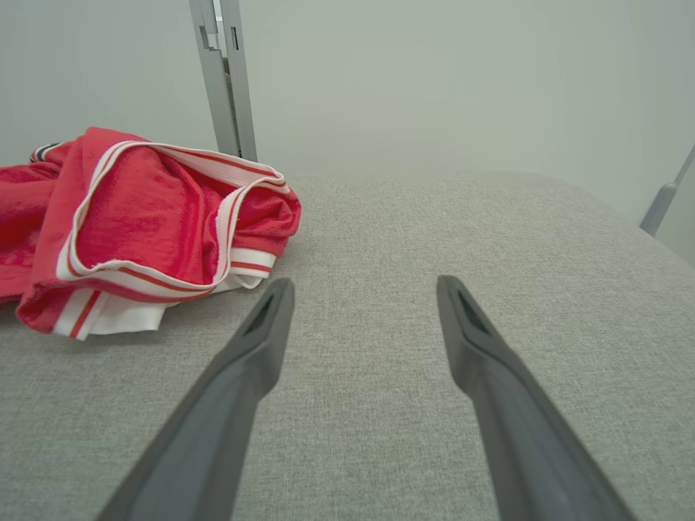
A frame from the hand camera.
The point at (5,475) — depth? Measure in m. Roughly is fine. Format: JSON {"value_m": 0.16}
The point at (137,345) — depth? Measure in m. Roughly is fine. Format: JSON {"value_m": 0.21}
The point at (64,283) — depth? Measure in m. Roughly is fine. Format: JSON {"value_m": 0.18}
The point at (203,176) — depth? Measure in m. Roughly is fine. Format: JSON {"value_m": 0.25}
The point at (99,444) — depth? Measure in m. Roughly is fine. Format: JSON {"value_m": 0.17}
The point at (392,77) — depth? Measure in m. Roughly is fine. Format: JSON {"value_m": 0.66}
